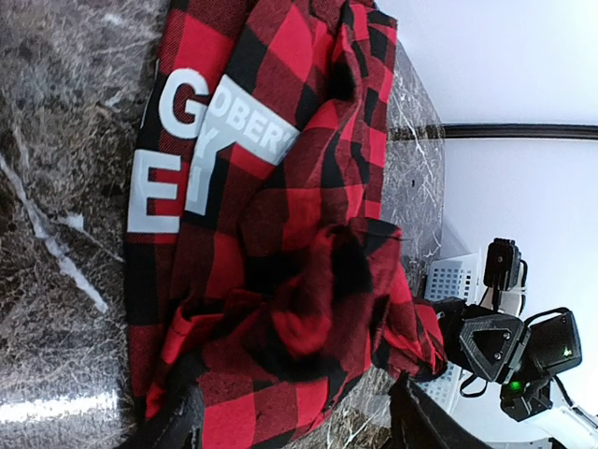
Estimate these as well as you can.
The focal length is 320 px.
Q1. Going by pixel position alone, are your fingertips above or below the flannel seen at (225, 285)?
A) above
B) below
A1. B

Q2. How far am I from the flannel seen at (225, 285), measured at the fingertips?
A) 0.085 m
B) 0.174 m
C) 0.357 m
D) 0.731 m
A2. A

